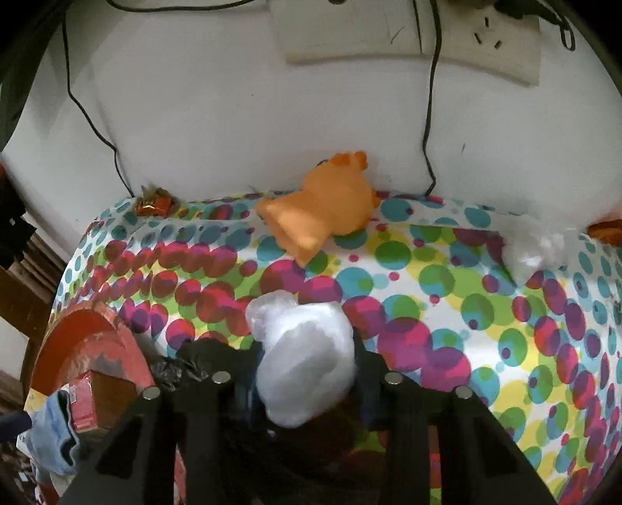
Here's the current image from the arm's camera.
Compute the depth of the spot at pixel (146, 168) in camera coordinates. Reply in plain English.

The spot at pixel (146, 168) sits about 0.230 m away.

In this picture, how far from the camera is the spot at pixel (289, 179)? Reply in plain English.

It's 0.205 m away.

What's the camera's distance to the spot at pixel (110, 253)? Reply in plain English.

Maybe 0.230 m.

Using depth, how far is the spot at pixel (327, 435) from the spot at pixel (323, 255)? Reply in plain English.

About 0.115 m.

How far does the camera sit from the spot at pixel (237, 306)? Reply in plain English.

Estimated at 0.158 m.

